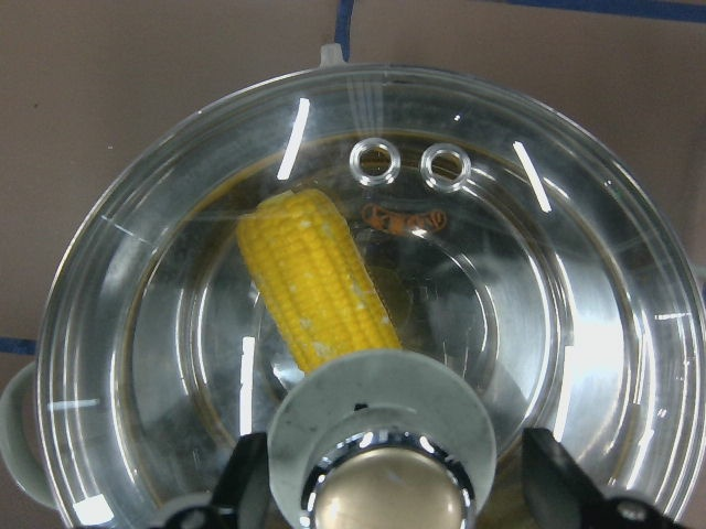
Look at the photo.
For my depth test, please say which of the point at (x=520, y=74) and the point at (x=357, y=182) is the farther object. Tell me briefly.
The point at (x=520, y=74).

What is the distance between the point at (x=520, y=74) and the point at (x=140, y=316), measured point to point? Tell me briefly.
Around 24.5 cm, point to point.

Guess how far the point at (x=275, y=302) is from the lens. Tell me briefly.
About 22.7 cm.

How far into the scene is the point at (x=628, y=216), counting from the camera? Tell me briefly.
About 19.5 cm.

